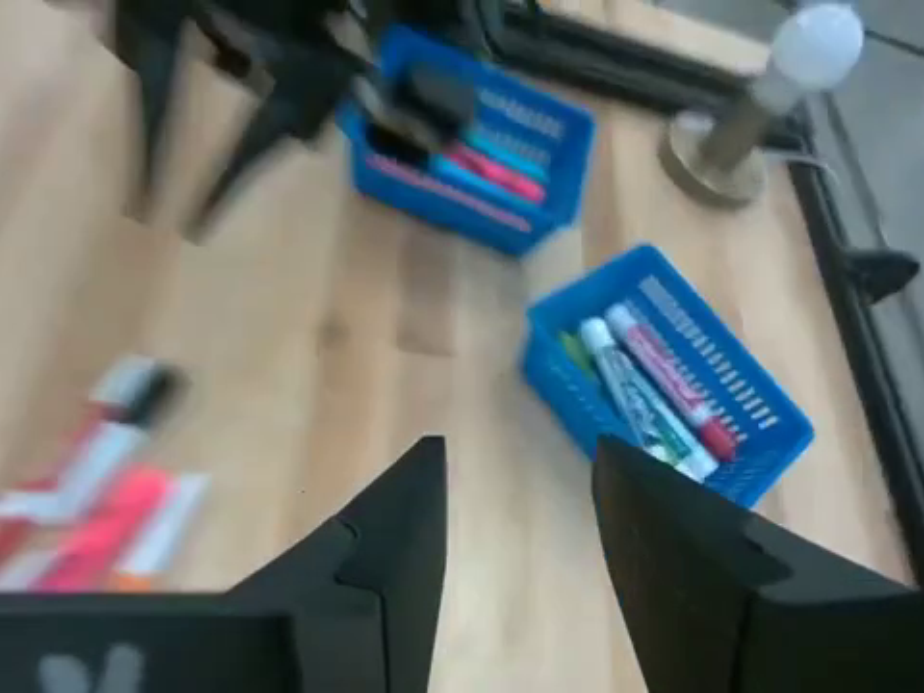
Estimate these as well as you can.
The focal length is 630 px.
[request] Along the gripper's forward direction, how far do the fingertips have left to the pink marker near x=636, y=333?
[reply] 11.4 inches
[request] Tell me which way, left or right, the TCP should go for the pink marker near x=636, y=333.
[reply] right
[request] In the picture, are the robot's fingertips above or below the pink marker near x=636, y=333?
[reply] below
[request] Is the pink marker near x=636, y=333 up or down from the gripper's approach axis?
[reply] down
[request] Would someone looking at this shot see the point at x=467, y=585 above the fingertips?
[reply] no
